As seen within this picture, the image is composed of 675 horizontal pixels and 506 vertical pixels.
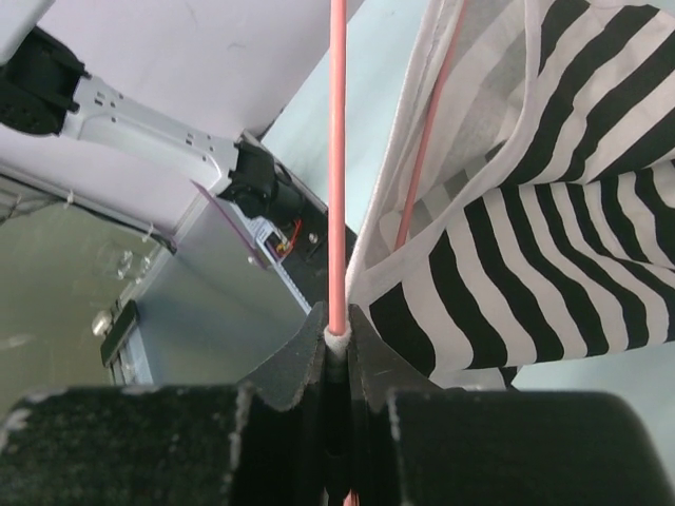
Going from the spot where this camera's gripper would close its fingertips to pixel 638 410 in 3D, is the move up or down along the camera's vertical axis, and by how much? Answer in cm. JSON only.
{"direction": "down", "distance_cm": 10.9}

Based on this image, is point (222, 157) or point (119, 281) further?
point (119, 281)

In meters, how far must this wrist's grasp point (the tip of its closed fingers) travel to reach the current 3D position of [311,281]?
0.46

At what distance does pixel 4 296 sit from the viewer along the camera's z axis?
839 millimetres

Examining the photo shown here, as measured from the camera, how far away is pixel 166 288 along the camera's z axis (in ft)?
2.89

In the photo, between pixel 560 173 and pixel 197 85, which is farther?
pixel 197 85

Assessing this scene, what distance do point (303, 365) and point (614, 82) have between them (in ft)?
0.99

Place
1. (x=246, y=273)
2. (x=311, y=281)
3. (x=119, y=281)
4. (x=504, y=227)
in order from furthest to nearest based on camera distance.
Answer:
(x=119, y=281), (x=246, y=273), (x=311, y=281), (x=504, y=227)

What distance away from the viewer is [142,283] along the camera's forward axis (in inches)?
37.12

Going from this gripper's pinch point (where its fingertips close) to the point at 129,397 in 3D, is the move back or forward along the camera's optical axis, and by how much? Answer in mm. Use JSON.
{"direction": "back", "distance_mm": 116}

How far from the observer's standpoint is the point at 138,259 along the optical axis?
37.05 inches

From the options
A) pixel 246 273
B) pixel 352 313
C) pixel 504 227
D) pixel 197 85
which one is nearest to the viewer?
pixel 352 313

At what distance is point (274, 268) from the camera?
67.0 centimetres

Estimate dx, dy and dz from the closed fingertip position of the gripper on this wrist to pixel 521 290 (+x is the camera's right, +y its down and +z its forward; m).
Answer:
(0.106, 0.003, 0.090)

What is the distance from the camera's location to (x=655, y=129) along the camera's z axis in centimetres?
27.5

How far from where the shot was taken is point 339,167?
11.2cm

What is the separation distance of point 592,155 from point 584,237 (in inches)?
2.27

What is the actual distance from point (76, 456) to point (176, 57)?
86.1 centimetres

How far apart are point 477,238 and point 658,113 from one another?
0.529 ft

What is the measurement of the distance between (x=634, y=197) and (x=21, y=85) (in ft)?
1.83

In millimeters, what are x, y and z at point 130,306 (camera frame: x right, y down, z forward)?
(-480, 114, 927)

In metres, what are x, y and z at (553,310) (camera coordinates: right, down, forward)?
(0.123, 0.032, 0.239)

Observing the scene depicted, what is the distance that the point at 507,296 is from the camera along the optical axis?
0.769 feet

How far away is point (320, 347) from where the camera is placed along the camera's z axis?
0.10m

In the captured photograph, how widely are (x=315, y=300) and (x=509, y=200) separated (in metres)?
0.37

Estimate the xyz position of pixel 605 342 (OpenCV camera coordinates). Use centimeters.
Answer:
(15.6, 5.1, 24.1)
